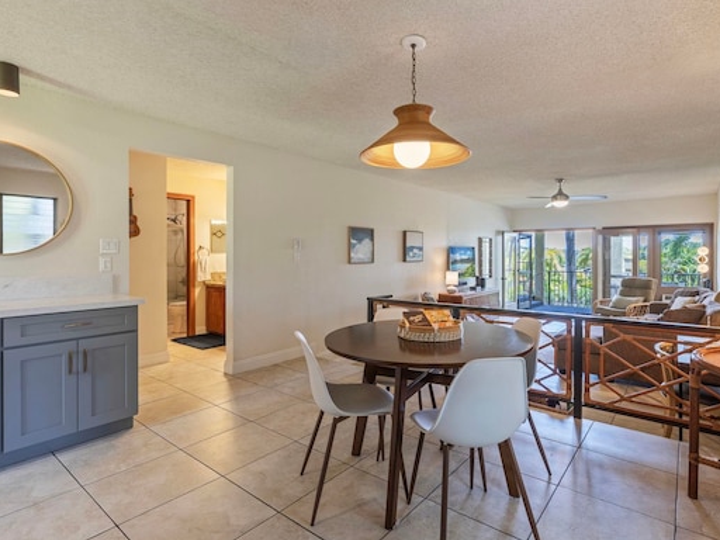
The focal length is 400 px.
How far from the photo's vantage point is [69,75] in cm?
275

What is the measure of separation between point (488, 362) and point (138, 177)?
421cm

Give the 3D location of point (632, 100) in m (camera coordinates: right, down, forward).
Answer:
(2.06, -1.28, 2.85)

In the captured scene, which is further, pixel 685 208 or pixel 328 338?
pixel 685 208

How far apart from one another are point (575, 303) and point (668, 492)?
27.2 feet

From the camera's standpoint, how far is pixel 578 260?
359 inches

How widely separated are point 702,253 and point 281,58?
8.10m

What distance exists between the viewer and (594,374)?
4.23m

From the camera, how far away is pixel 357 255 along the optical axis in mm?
5490

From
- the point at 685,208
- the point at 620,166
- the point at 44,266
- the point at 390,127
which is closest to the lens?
the point at 44,266

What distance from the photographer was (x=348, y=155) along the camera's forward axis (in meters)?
4.64

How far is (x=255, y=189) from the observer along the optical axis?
4.31 metres

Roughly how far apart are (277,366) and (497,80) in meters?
3.44

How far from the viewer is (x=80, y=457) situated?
2547 millimetres

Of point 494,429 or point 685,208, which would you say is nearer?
point 494,429

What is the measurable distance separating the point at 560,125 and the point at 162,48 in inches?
123

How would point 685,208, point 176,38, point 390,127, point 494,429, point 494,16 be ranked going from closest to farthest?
point 494,429 < point 494,16 < point 176,38 < point 390,127 < point 685,208

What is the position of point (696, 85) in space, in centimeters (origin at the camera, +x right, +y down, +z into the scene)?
(231, -127, 255)

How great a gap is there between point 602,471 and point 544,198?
21.5ft

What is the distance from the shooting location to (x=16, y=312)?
2.43 meters

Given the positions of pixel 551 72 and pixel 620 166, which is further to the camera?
pixel 620 166

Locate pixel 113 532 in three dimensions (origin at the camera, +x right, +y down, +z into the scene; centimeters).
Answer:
(-108, 116, 187)

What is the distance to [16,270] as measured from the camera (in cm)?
290
